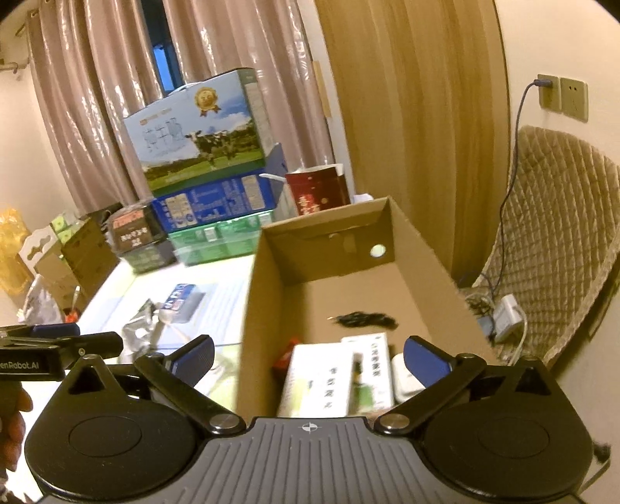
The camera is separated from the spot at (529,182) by 53.4 centimeters.
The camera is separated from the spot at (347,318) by 40.7 centimeters.
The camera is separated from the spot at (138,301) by 59.9 centimeters.
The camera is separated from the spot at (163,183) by 54.0 centimeters.
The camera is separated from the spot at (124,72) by 109.1 centimeters.
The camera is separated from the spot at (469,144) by 65.4 centimeters.
